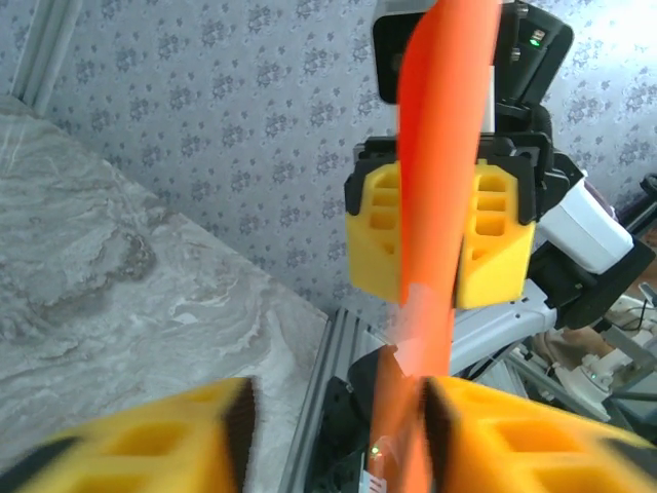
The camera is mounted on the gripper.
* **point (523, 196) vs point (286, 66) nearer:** Point (523, 196)
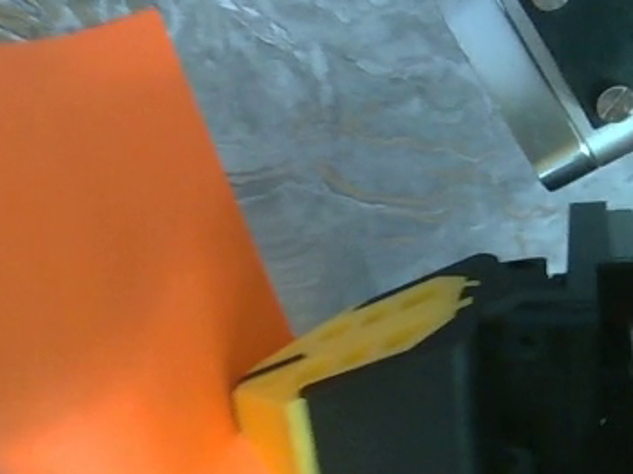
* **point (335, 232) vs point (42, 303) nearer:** Point (42, 303)
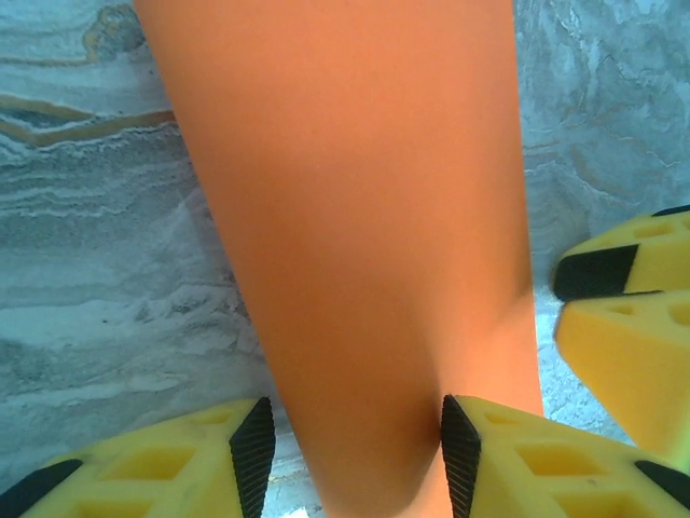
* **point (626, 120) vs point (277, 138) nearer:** Point (277, 138)
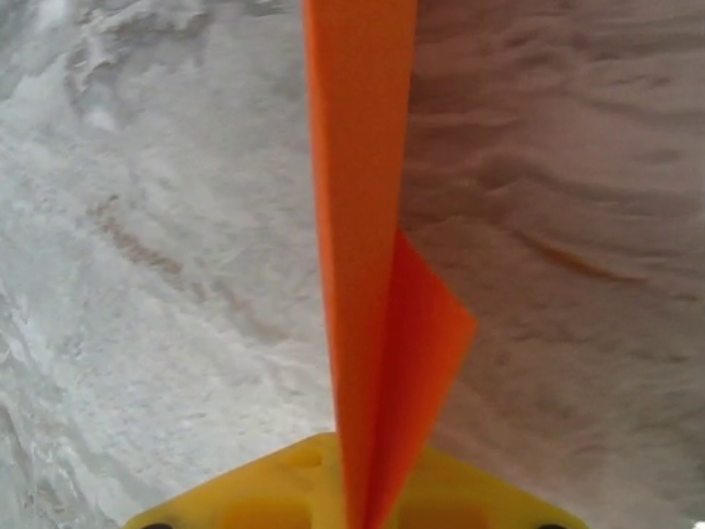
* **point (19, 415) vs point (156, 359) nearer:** Point (156, 359)
